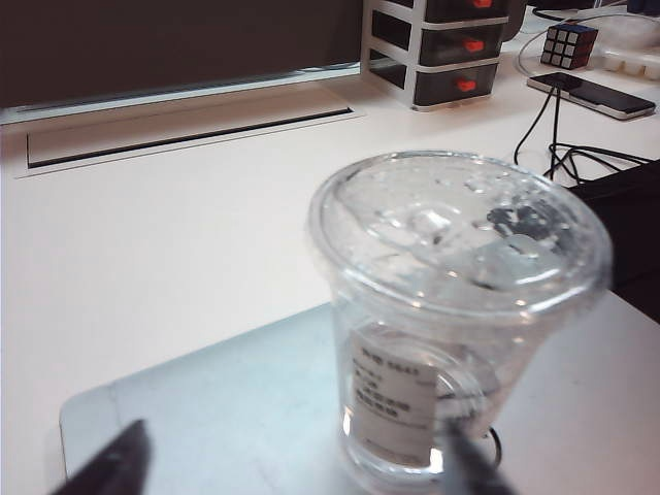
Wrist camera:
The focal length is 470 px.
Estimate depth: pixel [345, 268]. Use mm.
130 millimeters.
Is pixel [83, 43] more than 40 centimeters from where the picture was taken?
Yes.
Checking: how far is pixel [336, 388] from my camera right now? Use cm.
24.0 centimeters.
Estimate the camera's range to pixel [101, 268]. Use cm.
34.3 centimeters.
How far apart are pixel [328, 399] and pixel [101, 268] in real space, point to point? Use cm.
20.9 centimeters.
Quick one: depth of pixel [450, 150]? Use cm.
52.1 centimeters.
